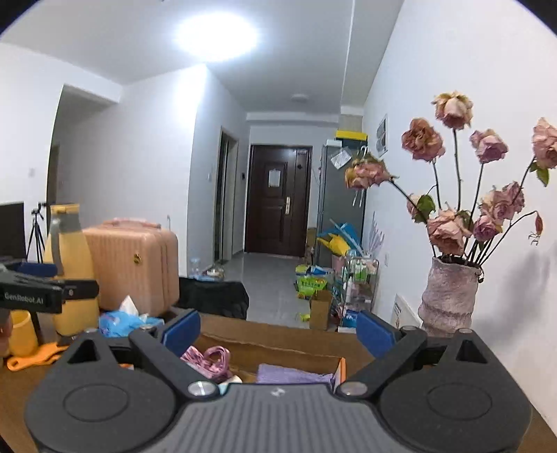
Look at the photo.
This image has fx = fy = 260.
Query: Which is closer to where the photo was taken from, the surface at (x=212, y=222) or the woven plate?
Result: This image doesn't seem to have a woven plate in it.
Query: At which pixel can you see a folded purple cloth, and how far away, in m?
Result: (x=292, y=375), 0.41 m
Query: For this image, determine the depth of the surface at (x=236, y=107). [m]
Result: The image puts the surface at (x=236, y=107) at a depth of 3.75 m.
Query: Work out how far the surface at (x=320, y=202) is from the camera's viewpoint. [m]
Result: The range from the camera to the surface at (x=320, y=202) is 3.02 m.
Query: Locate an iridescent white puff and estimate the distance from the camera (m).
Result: There isn't an iridescent white puff in this view.
